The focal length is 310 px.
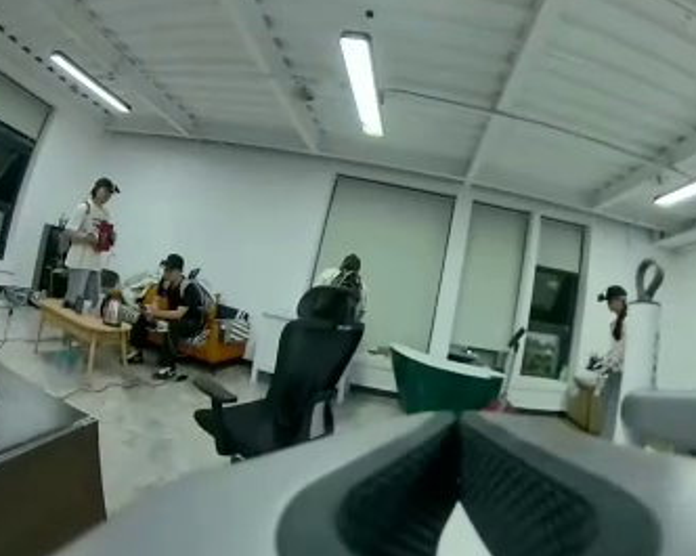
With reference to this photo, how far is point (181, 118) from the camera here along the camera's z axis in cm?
371.0

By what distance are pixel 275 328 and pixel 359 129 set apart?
87.88 inches

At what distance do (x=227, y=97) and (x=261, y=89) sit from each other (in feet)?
1.714

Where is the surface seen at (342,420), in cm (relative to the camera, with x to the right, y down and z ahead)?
(-8.4, 120.9, 265.1)

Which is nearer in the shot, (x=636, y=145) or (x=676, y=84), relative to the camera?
(x=676, y=84)

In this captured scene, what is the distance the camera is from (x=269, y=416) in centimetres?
124.7

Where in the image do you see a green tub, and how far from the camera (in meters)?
(447, 378), 2.721 meters

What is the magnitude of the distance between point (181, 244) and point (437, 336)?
336.5cm

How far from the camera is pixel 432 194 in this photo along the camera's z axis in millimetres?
3670

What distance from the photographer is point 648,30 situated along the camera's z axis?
91.3cm

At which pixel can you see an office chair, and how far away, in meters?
(286, 378), 1.231 meters

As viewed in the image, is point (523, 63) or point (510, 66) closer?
point (523, 63)

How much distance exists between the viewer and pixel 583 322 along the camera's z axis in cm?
305.6

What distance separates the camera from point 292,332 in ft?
3.830

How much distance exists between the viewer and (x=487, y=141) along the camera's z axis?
8.120 feet

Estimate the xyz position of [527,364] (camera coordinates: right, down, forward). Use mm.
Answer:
(2099, 1092, 3338)

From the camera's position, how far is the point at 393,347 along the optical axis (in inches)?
117.47

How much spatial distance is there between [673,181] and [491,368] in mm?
2954

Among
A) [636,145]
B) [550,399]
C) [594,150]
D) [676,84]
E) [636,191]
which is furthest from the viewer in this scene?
[550,399]
